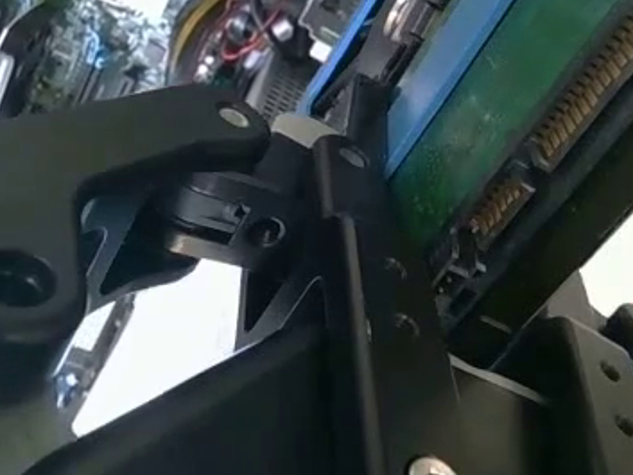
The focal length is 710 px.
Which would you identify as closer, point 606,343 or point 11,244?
point 11,244

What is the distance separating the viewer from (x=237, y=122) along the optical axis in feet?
0.348

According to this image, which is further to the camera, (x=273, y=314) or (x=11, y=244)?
(x=273, y=314)

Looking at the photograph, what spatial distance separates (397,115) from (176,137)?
0.051 meters

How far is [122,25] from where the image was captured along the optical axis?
16.50 inches

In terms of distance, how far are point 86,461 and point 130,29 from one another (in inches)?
15.44

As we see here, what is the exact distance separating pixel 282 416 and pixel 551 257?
49 mm

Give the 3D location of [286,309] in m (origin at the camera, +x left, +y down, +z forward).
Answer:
(0.004, 0.010, 0.105)

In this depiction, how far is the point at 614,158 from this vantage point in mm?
91

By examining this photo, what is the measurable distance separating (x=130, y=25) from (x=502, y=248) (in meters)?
0.365

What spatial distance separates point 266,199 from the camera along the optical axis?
4.15 inches

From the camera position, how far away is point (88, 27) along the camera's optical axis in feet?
1.383

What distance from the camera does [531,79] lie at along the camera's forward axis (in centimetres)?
10.2

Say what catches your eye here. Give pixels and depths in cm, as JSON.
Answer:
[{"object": "disk", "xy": [537, 49], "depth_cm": 10.3}]

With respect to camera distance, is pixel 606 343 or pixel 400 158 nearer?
pixel 606 343

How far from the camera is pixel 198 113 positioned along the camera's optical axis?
0.338 ft

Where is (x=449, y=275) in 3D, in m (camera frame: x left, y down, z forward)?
(-0.020, 0.006, 0.109)

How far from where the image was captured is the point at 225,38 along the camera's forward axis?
38.7cm
